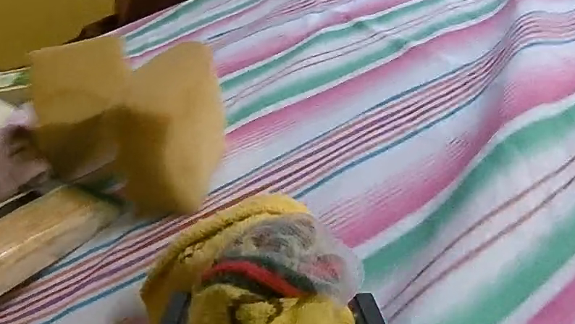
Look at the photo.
(1) Roughly how long would you say the tan sponge block located at 169,119 is? A rough figure will do.
Solution: roughly 8 cm
